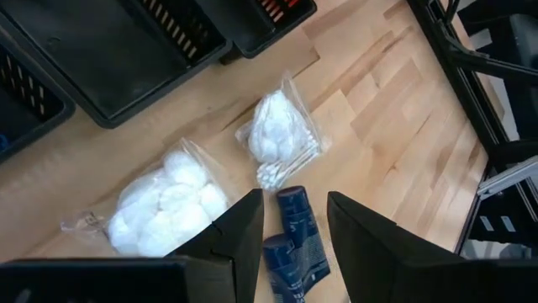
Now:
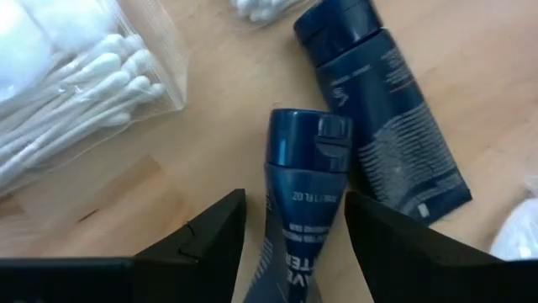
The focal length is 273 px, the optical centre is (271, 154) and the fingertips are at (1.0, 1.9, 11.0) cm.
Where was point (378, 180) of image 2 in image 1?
[301, 263]
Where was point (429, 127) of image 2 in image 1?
[319, 242]
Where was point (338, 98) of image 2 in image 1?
[291, 228]
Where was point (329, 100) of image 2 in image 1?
[286, 227]
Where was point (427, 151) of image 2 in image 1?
[317, 251]
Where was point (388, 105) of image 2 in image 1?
[307, 233]
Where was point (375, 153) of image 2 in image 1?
[301, 251]
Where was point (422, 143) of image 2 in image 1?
[316, 248]
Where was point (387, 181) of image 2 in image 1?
[303, 263]
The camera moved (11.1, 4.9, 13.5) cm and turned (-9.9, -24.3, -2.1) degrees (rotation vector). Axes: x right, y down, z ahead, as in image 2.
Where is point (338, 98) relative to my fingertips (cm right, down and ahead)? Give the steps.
Same point in image 1: (291, 228)
Lens distortion: small
With the camera's turn undone = (291, 228) rotated by (9.9, 24.3, 2.1) degrees = (414, 188)
Parallax in y = 188 − 98 = 90 px
Pixels from centre = 188 − 154 = 34 px
Depth = (focal length × move down − pixels from centre × move ahead) ÷ parallax = (273 × 4.9 − 34 × 13.5) ÷ 90 = (1337.7 − 459) ÷ 90 = 878.7 ÷ 90 = 9.8 cm
Right of the camera = (x − centre x) × depth ÷ focal length = (338 − 271) × 9.8 ÷ 273 = 2.4 cm
Down from the camera = (y − centre y) × depth ÷ focal length = (98 − 154) × 9.8 ÷ 273 = -2.0 cm
From the fingertips = (right, down, depth) − fingertips = (2.4, -2.0, 9.8) − (1.0, 1.9, 11.0) = (1.4, -3.9, -1.2) cm
Between the fingers? no
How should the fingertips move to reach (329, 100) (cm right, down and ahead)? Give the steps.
Same point in image 1: (286, 227)
Lens distortion: small
With the camera's turn undone = (286, 227) rotated by (9.9, 24.3, 2.1) degrees = (408, 186)
Parallax in y = 186 − 100 = 86 px
Pixels from centre = 186 − 154 = 32 px
Depth = (focal length × move down − pixels from centre × move ahead) ÷ parallax = (273 × 4.9 − 32 × 13.5) ÷ 86 = (1337.7 − 432) ÷ 86 = 905.7 ÷ 86 = 10.5 cm
Right of the camera = (x − centre x) × depth ÷ focal length = (329 − 271) × 10.5 ÷ 273 = 2.2 cm
Down from the camera = (y − centre y) × depth ÷ focal length = (100 − 154) × 10.5 ÷ 273 = -2.1 cm
From the fingertips = (right, down, depth) − fingertips = (2.2, -2.1, 10.5) − (1.0, 1.9, 11.0) = (1.2, -4.0, -0.5) cm
Between the fingers? no
